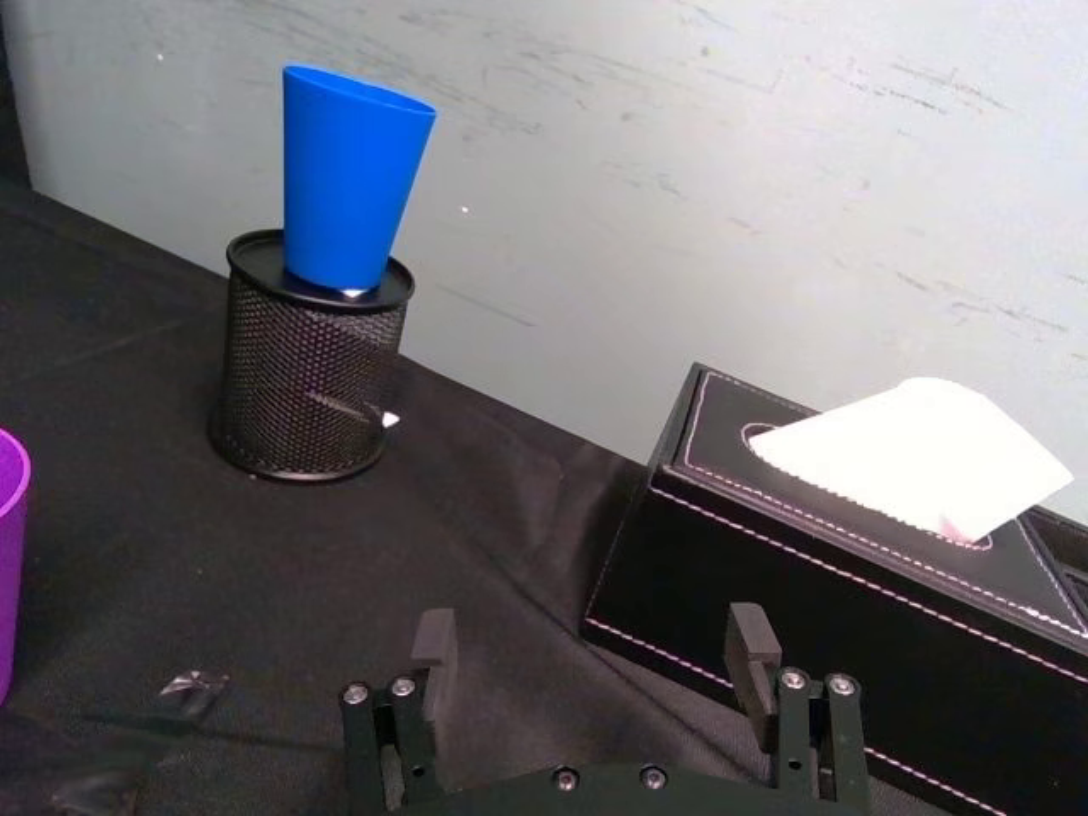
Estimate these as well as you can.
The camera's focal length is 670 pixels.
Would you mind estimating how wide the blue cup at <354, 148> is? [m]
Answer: 0.051 metres
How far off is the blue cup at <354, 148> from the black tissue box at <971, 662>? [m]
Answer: 0.303 metres
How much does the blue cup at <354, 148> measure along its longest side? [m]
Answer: 0.094 metres
